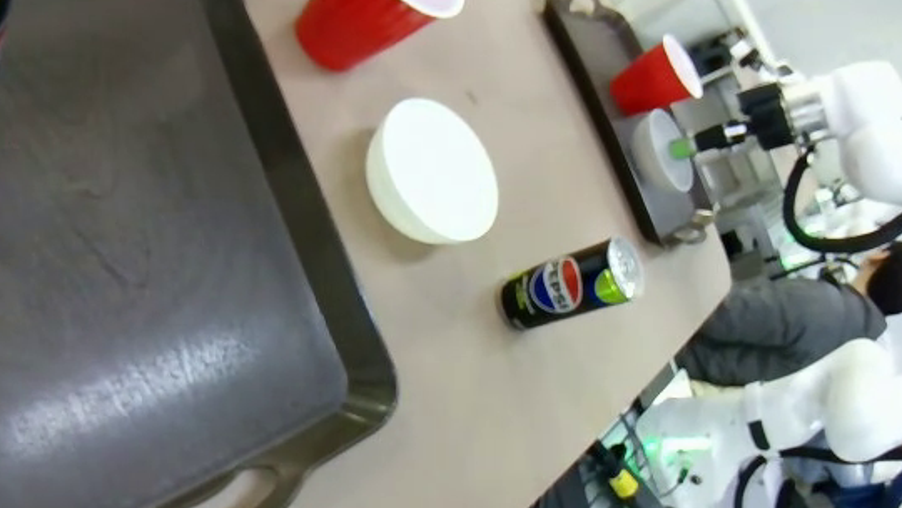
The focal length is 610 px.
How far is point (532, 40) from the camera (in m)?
0.683
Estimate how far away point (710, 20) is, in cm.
406.2
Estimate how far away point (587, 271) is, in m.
0.437
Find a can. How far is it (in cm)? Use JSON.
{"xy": [598, 276], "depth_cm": 42.9}
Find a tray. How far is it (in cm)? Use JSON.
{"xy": [131, 325], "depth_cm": 30.0}
